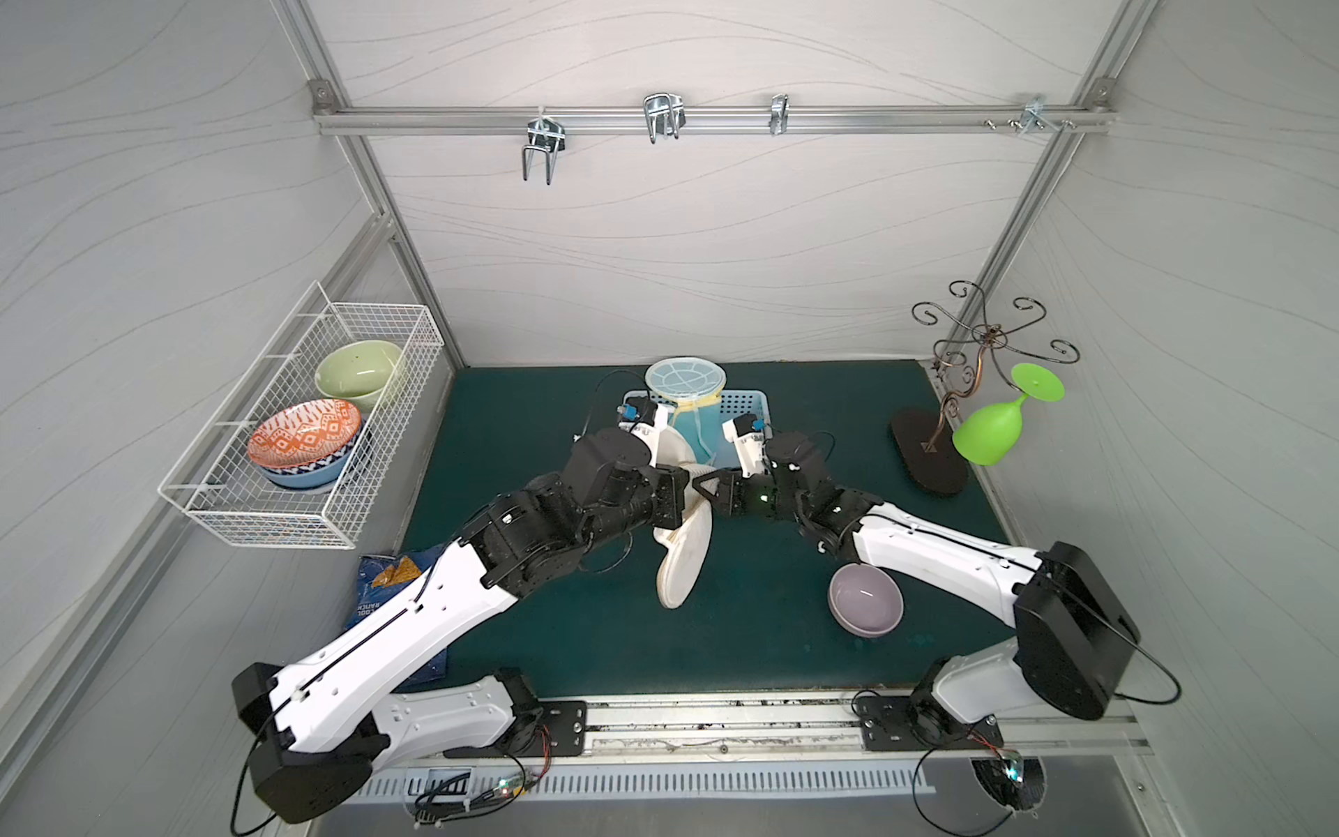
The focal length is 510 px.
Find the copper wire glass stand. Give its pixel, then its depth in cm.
(930, 448), 105.6 cm
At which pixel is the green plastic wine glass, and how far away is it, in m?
(989, 432), 0.815 m
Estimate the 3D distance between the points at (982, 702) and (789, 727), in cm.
29.4
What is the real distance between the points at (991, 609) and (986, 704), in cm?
18.5
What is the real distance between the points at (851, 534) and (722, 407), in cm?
53.2
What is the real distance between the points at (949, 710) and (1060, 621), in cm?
27.5
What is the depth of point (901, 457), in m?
1.051
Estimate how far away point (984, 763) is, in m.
0.741
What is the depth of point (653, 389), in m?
1.057
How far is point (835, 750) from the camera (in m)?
0.742
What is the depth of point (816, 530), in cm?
62.8
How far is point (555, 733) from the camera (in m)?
0.744
